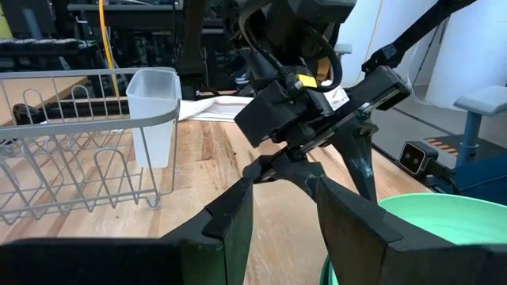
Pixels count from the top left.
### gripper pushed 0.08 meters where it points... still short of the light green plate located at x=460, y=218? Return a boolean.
true

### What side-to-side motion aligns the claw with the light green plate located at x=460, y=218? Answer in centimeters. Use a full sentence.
The lateral shift required before the jaws line up with the light green plate located at x=460, y=218 is 20.8 centimeters right.

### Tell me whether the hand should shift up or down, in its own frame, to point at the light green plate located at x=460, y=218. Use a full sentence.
In the gripper frame, the vertical direction toward the light green plate located at x=460, y=218 is down.

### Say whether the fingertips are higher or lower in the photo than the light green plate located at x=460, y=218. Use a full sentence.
The fingertips are higher in the photo.

